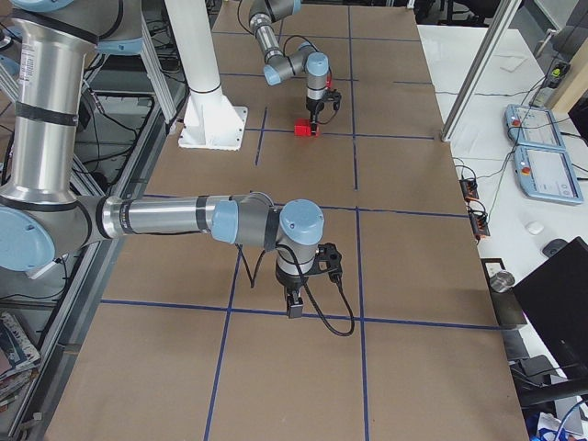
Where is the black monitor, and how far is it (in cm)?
(555, 295), 85.5 cm
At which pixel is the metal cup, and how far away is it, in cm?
(501, 281), 108.7 cm
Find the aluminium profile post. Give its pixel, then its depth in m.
(507, 14), 1.015 m
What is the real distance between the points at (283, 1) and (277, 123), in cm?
50.3
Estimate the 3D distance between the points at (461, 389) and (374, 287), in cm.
34.6
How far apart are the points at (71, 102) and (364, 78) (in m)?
1.438
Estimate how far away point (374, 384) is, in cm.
90.8
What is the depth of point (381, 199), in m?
1.266
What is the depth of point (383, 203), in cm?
125.6
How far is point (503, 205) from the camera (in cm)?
137.5
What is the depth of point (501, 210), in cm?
136.1
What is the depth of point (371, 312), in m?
1.018
